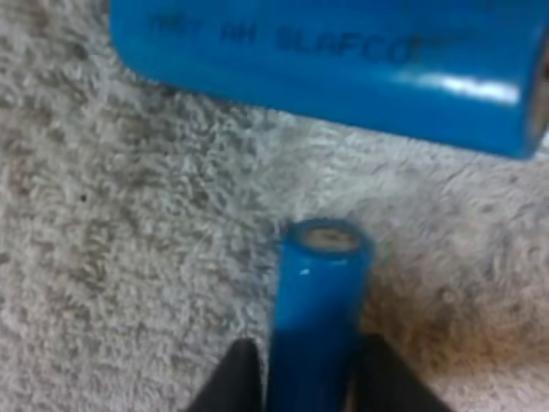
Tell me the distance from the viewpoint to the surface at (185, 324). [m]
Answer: 0.116 meters
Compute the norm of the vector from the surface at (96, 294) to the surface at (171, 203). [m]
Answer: 0.028 meters
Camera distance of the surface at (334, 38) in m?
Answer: 0.057 meters
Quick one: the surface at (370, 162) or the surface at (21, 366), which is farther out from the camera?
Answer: The surface at (21, 366)
